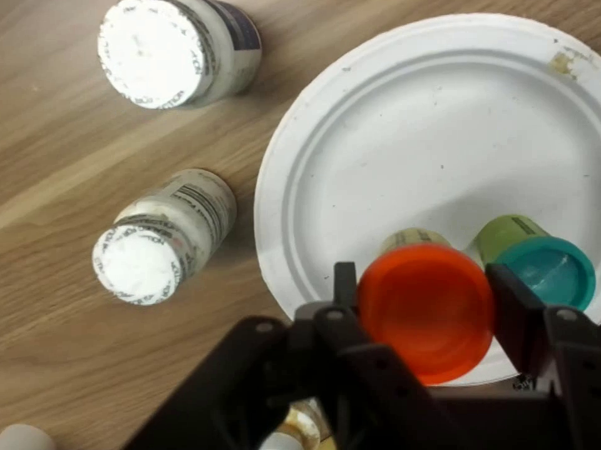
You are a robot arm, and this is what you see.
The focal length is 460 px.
Report the depth difference of the spot at pixel <479, 233> with respect to the spot at pixel <560, 349>. -> 16.5 centimeters, approximately.
The spot at pixel <586, 47> or the spot at pixel <405, 254>, farther from camera? -> The spot at pixel <586, 47> is deeper.
I'm checking: the spot at pixel <436, 372> further than 8 centimeters from the camera? (Y/N) -> Y
distance camera the spot at pixel <153, 333> -> 32.8 centimeters from the camera.
